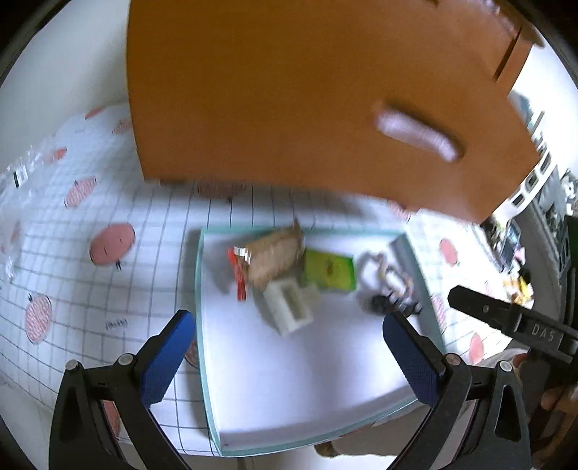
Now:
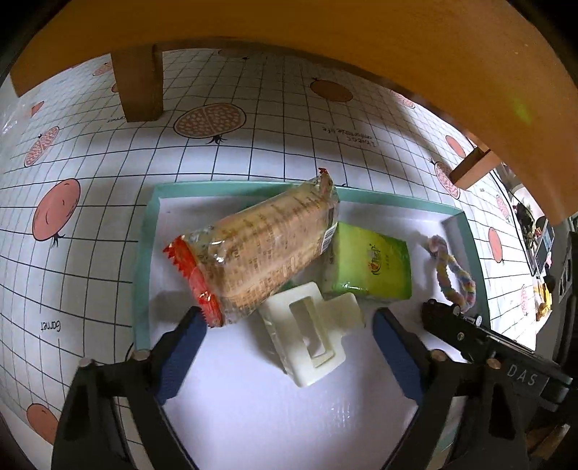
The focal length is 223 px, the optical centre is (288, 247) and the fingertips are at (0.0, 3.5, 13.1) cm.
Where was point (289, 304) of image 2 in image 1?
[280, 288]
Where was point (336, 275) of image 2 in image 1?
[305, 276]
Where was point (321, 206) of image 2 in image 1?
[294, 239]
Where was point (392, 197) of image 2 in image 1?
[346, 230]
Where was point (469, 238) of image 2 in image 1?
[409, 251]
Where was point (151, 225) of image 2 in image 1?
[200, 252]
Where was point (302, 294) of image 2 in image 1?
[287, 283]
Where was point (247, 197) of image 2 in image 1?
[253, 235]
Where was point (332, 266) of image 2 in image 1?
[303, 272]
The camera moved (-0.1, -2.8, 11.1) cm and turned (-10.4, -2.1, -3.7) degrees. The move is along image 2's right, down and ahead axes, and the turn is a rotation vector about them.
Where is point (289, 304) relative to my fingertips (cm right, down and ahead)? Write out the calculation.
In image 1: (280, 288)
Lens distortion: small
Corrected for the turn = (280, 288) rotated by (10.4, 2.1, 3.7) degrees = (287, 247)
Shift in y = 247 - 304 = -57 px
Pixels from centre = 247 - 247 = 0 px
Depth = (focal length × move down - pixels from centre × move ahead) / shift = (223 × (-2.8) - 0 × 11.1) / (-57) = (-624.4 - 0) / (-57) = -624.4 / (-57) = 11.0 cm
Right of the camera = (x - centre x) × depth / focal length = (289 - 288) × 11.0 / 223 = 0.0 cm
Down from the camera = (y - centre y) × depth / focal length = (304 - 247) × 11.0 / 223 = 2.8 cm
Offset = (right, down, depth) - fingertips = (0.0, 2.8, 11.0) - (0.0, 3.5, 13.1) = (0.0, -0.7, -2.1) cm
Is that point where the fingertips would close? maybe
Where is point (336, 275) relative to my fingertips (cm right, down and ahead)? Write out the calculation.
In image 1: (305, 276)
Lens distortion: small
Corrected for the turn = (305, 276) rotated by (10.4, 2.1, 3.7) degrees = (313, 237)
Shift in y = 237 - 275 = -38 px
Pixels from centre = 237 - 247 = -10 px
Depth = (focal length × move down - pixels from centre × move ahead) / shift = (223 × (-2.8) - (-10) × 11.1) / (-38) = (-624.4 - (-111)) / (-38) = -513.4 / (-38) = 13.5 cm
Right of the camera = (x - centre x) × depth / focal length = (336 - 288) × 13.5 / 223 = 2.9 cm
Down from the camera = (y - centre y) × depth / focal length = (275 - 247) × 13.5 / 223 = 1.7 cm
Offset = (right, down, depth) - fingertips = (2.9, 1.7, 13.5) - (0.0, 3.5, 13.1) = (2.9, -1.8, 0.4) cm
Is that point where the fingertips would close? maybe
